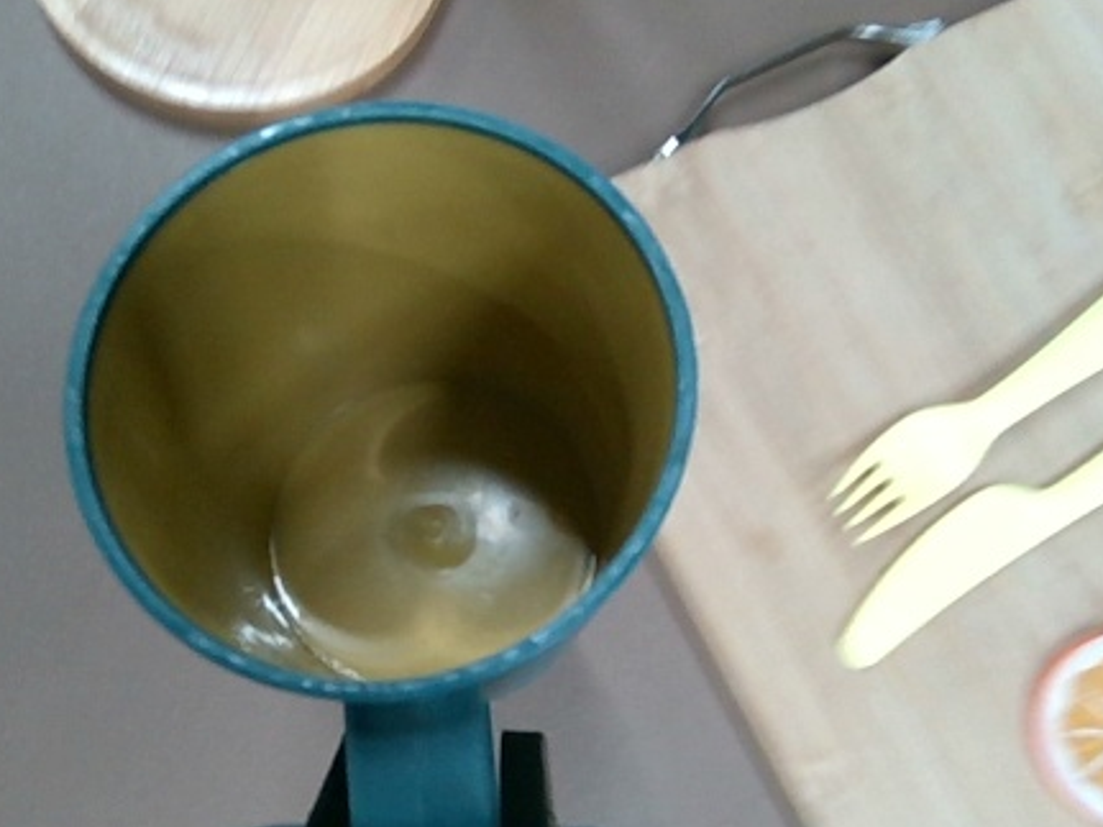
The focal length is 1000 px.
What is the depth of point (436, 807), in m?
0.129
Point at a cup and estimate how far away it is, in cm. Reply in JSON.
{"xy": [380, 398], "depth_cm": 20.1}
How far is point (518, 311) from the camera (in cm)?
16.8
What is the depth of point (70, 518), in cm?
28.7
